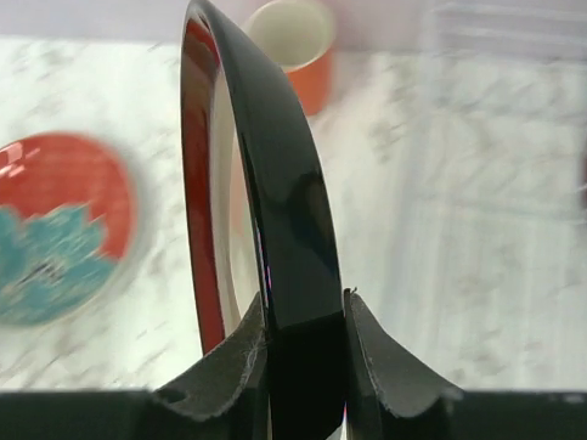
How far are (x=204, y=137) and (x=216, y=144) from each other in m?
0.012

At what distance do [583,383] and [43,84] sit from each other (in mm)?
673

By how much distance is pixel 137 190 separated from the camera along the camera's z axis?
1.744 ft

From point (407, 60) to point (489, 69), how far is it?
9.0 cm

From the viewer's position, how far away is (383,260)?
466mm

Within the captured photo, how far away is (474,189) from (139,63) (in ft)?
1.367

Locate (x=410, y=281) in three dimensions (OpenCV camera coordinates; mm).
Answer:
(114, 60, 456)

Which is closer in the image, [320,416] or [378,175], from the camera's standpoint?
[320,416]

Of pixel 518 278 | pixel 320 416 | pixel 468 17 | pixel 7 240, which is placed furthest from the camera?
pixel 7 240

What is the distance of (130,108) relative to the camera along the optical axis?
0.568 meters

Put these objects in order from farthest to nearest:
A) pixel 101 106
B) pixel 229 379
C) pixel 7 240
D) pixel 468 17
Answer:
pixel 101 106, pixel 7 240, pixel 468 17, pixel 229 379

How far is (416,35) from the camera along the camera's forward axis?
51.2 centimetres

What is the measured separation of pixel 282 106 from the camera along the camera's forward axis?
0.443 ft

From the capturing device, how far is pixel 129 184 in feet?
1.662

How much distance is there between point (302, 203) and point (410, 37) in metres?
0.455

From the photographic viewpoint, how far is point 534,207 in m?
0.461

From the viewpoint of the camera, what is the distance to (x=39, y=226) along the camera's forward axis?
0.523 metres

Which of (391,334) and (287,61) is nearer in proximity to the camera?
(391,334)

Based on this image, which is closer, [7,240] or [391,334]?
[391,334]

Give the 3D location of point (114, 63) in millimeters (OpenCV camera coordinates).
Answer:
(-216, -189, 593)

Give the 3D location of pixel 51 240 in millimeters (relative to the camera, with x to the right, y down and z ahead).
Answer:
(-256, 22, 515)

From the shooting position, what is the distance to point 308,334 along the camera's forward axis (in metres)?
0.113

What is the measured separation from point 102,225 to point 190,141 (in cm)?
30.5
